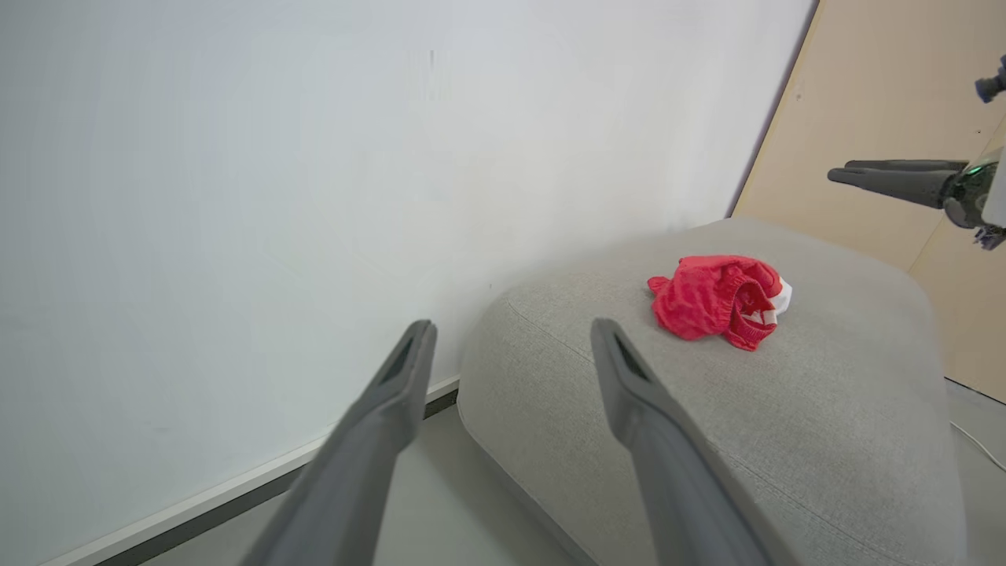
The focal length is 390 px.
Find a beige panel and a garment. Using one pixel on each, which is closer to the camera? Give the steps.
Beige panel: pixel (880, 95), depth ≈ 94.4 cm
Garment: pixel (714, 299), depth ≈ 42.8 cm
Depths: 42.8 < 94.4
Closer to the camera: garment
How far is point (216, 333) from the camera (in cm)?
39.8
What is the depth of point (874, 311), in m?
0.56
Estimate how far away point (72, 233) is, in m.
0.28
